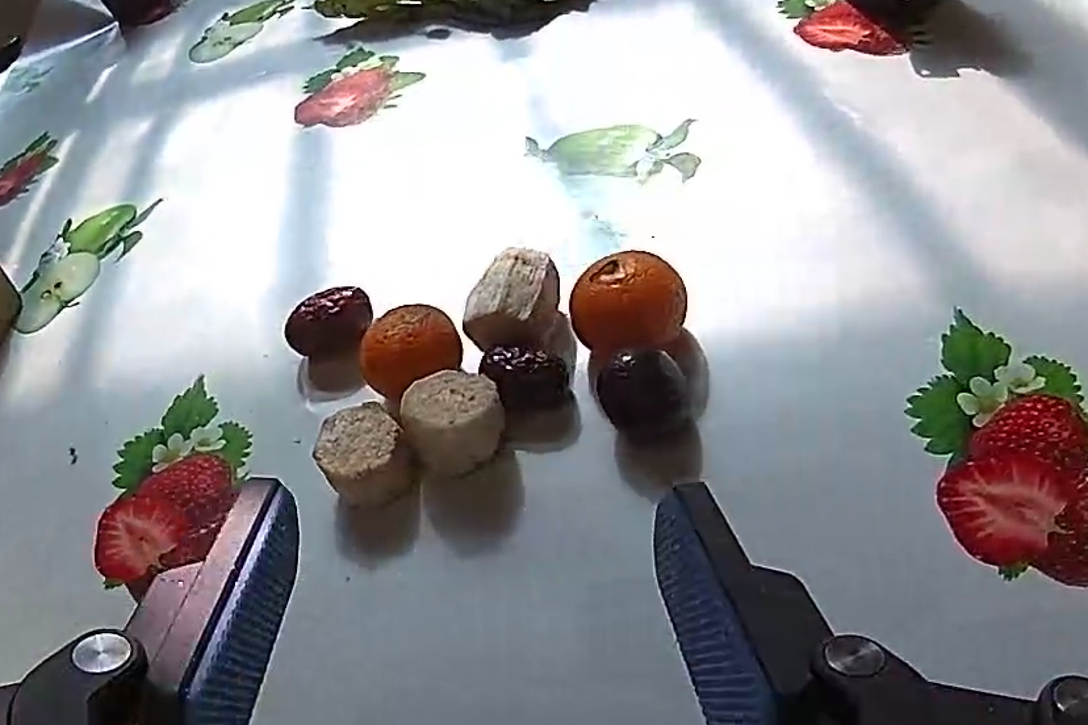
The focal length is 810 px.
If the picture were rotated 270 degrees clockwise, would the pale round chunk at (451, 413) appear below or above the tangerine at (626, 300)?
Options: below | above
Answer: below
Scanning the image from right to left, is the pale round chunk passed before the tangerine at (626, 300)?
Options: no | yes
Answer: no
